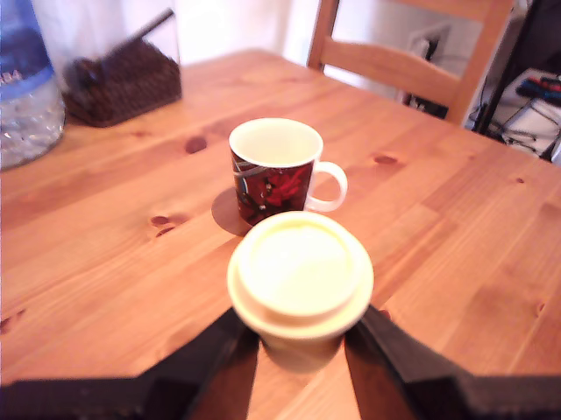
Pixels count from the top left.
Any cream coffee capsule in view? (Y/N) Y.
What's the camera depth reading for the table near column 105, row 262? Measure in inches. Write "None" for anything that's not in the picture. 13.3 in.
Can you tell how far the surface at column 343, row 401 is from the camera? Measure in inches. 10.2 in.
